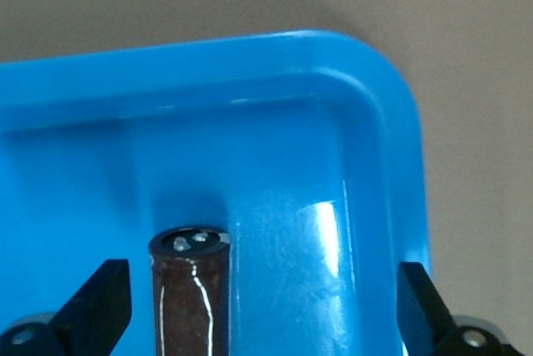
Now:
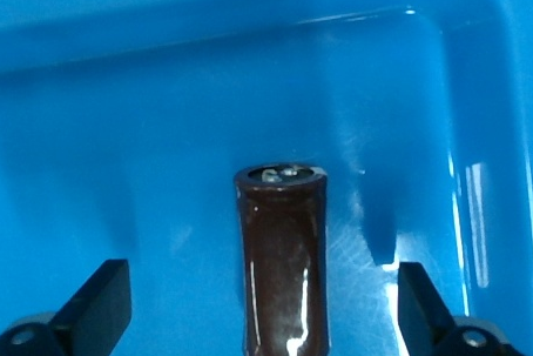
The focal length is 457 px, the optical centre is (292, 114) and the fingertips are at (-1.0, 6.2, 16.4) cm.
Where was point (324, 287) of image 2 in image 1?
[225, 339]
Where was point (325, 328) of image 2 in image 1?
out of view
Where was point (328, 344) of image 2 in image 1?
out of view
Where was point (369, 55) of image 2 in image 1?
[279, 133]
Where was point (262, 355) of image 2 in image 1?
out of view
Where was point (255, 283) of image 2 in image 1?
[163, 337]
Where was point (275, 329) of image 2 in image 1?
out of view
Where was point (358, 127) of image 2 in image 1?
[268, 192]
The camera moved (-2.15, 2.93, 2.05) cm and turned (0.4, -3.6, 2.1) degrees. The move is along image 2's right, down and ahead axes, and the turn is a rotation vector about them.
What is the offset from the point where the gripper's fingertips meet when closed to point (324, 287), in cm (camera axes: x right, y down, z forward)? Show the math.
Same point in image 1: (225, 339)
Lens distortion: small
Corrected for the turn = (225, 339) rotated by (-0.4, 3.6, -2.1) degrees = (262, 343)
Parallax in x = 262 − 324 = -62 px
Pixels from centre = 262 − 292 = -30 px
Depth = (focal length × move right − pixels from centre × move ahead) / parallax = (457 × (-2.15) − (-30) × 2.05) / (-62) = (-982.55 − (-61.5)) / (-62) = -921.05 / (-62) = 14.9 cm
Right of the camera = (x − centre x) × depth / focal length = (324 − 292) × 14.9 / 457 = 1.0 cm
Down from the camera = (y − centre y) × depth / focal length = (287 − 114) × 14.9 / 457 = 5.6 cm
Offset = (right, down, depth) − fingertips = (1.0, 5.6, 14.9) − (-1.0, 6.2, 16.4) = (2.0, -0.6, -1.5) cm
Between the fingers? maybe
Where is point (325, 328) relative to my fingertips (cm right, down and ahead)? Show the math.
Same point in image 1: out of view, so can't triangulate
Estimated depth ≈ 15.2 cm
Right of the camera = (x − centre x) × depth / focal length = (325 − 292) × 15.2 / 457 = 1.1 cm
Down from the camera = (y − centre y) × depth / focal length = (328 − 114) × 15.2 / 457 = 7.1 cm
Offset = (right, down, depth) − fingertips = (1.1, 7.1, 15.2) − (-1.0, 6.2, 16.4) = (2.1, 0.9, -1.2) cm
Between the fingers? maybe
